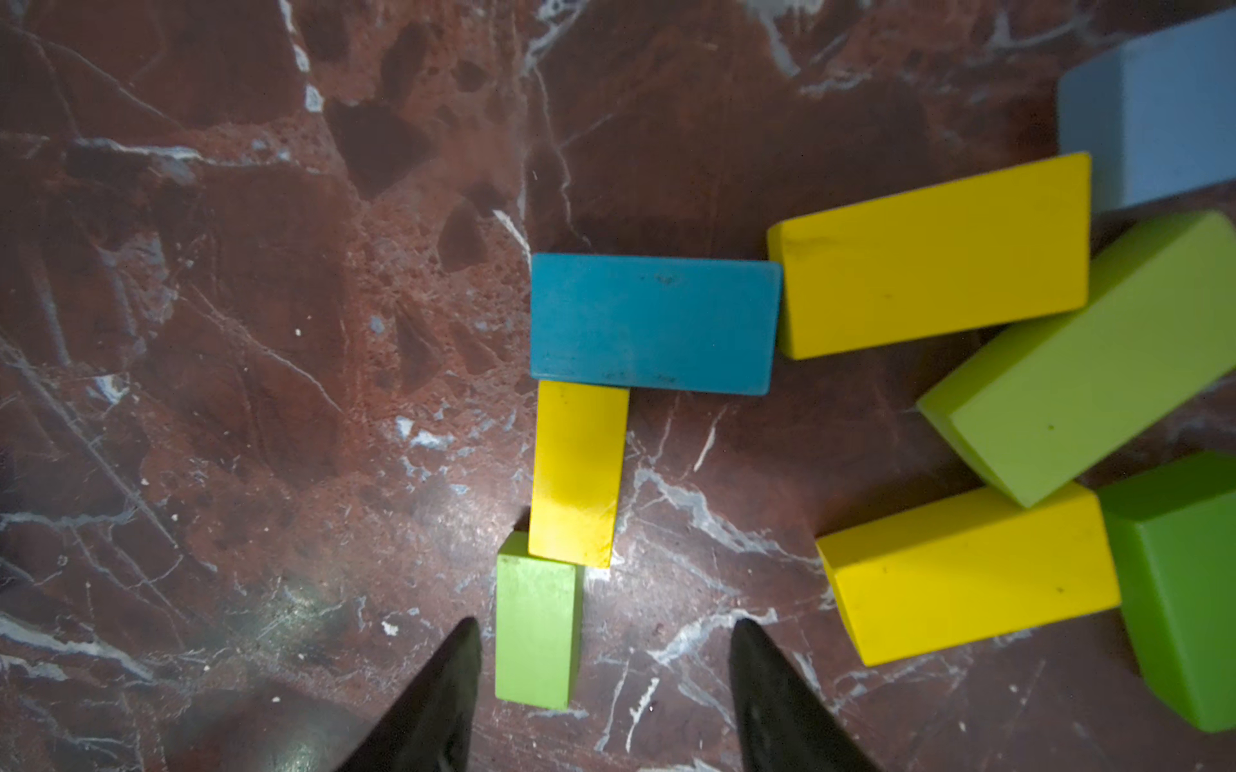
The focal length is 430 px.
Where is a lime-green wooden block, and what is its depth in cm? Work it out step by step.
Pixel: (538, 612)
Opposite edges: (495, 619), (580, 622)
Apparent size = √((580 − 495)² + (622 − 619)²) = 85 px
Real size ≈ 2.6 cm
Depth = focal length × real size / apparent size = 430 × 2.6 / 85 = 13.2 cm
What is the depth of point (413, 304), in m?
0.13
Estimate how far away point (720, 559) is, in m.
0.13
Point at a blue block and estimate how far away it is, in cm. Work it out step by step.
Pixel: (658, 323)
Opposite edges: (531, 319), (776, 328)
Apparent size = √((776 − 531)² + (328 − 319)²) = 245 px
Real size ≈ 6.0 cm
Depth = focal length × real size / apparent size = 430 × 6.0 / 245 = 10.5 cm
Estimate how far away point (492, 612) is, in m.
0.15
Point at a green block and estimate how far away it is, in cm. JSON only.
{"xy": [1075, 379], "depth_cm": 9.6}
